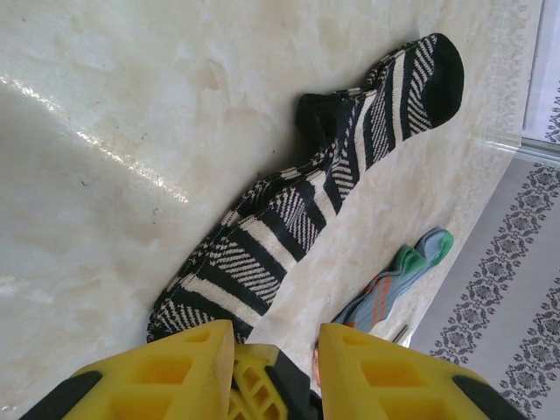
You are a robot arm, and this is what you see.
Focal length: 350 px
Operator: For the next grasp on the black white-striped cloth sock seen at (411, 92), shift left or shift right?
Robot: right
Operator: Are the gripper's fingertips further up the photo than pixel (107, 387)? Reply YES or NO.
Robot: YES
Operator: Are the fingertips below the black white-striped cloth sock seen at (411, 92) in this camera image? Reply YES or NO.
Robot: YES
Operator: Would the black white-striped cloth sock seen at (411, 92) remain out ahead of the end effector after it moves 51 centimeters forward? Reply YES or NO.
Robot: NO
